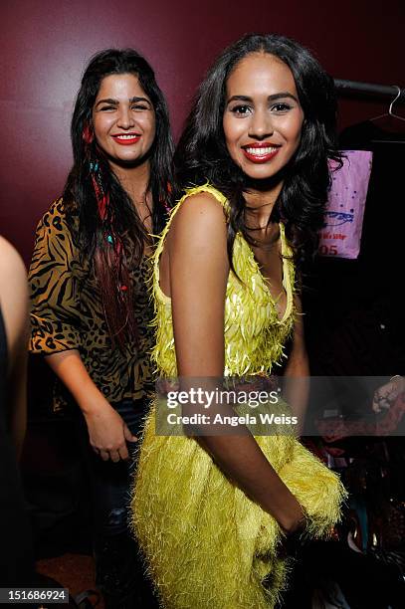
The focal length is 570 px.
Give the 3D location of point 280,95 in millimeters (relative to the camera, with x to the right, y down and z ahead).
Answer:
(173, -466, 1261)

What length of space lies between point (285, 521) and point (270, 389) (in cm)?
32

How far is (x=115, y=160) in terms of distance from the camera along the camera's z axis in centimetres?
181

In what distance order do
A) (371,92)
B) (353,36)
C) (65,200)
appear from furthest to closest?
(353,36) → (371,92) → (65,200)

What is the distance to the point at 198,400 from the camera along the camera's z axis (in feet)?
3.77

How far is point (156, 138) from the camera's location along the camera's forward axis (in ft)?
6.19

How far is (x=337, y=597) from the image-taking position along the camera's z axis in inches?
66.6

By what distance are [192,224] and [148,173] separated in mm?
817

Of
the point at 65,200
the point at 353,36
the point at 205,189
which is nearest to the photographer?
the point at 205,189

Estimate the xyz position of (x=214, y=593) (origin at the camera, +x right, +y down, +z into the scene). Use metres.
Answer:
(0.03, 0.64, 1.25)

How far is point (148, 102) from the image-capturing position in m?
1.81

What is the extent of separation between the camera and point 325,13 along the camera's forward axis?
2.62 meters

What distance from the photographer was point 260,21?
2523mm

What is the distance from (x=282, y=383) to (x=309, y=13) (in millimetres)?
1830

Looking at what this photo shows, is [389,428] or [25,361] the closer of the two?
[25,361]

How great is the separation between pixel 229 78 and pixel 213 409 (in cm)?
74

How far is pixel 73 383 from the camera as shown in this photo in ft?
5.38

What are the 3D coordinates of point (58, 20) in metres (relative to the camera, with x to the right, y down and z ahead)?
(-0.57, -1.12, 2.24)

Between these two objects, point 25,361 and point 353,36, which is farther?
point 353,36

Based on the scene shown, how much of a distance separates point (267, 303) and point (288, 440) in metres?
0.38

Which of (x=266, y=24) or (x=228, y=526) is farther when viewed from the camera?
(x=266, y=24)

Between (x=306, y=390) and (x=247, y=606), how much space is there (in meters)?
0.64

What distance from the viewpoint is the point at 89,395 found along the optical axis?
1.63 m
